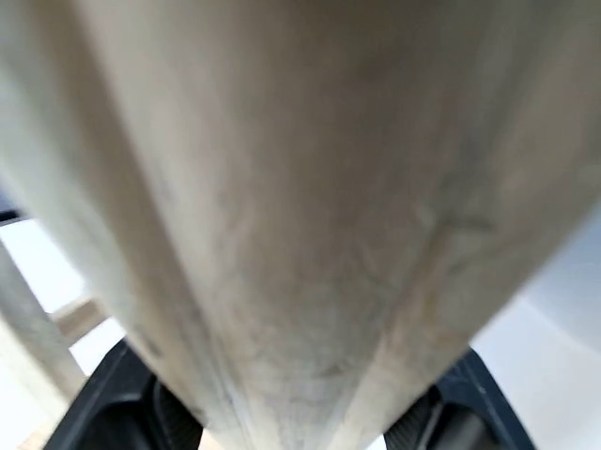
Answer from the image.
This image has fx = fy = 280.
- What depth does the camera see the point at 546,165 at?
A) 42 mm
B) 84 mm
- A
- Please report the distance between the lens and the point at 479,22.
A) 35 mm
B) 69 mm
C) 18 mm
- A
- What's the camera's distance to the point at 216,29?
A) 61 mm
B) 110 mm
C) 19 mm
D) 34 mm
- D
- Can you estimate how far the point at 479,22 is from the point at 331,37? Measure in millimetres.
- 19 mm
- How far into the scene is the point at 538,205, counting from the camera?
A) 26 mm
B) 44 mm
C) 15 mm
- B
- Less than 90 mm from the camera: is that where the point at 46,144 is?
A) Yes
B) No
- A
- Quick one: depth of the point at 440,235?
A) 42 mm
B) 20 mm
- A
